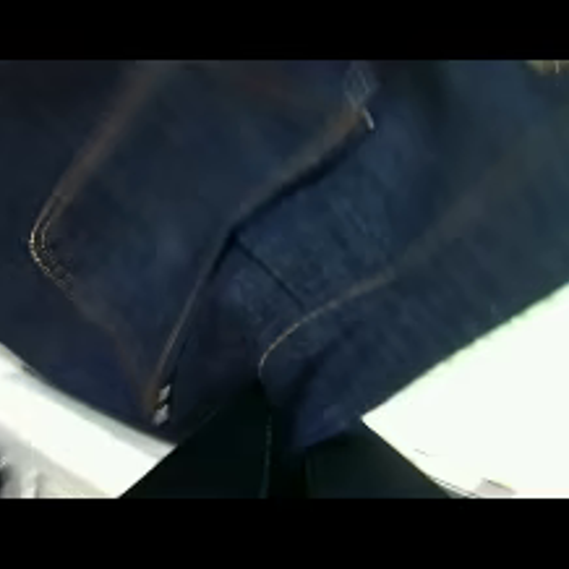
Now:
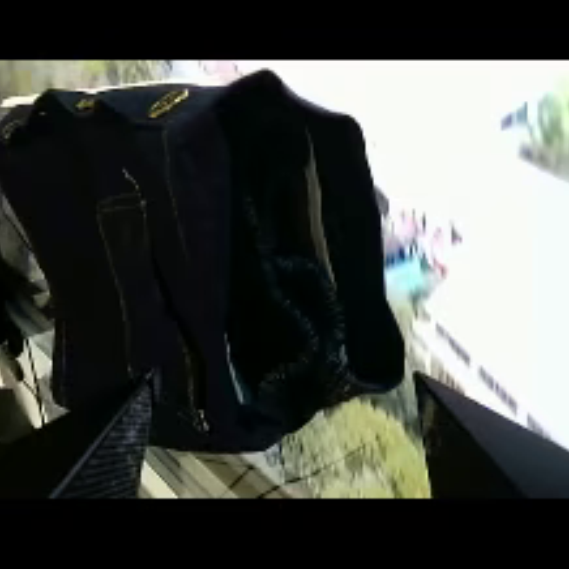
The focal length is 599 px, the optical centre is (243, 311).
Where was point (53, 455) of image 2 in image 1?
on the gripper
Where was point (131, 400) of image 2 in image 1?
on the gripper
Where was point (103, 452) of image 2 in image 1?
on the gripper
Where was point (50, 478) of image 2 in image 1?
on the gripper
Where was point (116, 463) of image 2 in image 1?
on the gripper
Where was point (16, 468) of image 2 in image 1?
on the gripper
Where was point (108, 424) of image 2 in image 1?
on the gripper
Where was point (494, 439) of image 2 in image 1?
on the gripper
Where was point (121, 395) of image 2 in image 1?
on the gripper
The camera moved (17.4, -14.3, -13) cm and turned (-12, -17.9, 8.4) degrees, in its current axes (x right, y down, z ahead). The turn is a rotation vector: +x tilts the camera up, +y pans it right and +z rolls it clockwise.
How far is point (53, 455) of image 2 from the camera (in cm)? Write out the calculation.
In image 1: it moves with the camera, so can't triangulate
Estimated depth ≈ 11.6 cm
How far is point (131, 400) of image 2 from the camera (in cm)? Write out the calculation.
In image 1: it moves with the camera, so can't triangulate
Estimated depth ≈ 15.1 cm
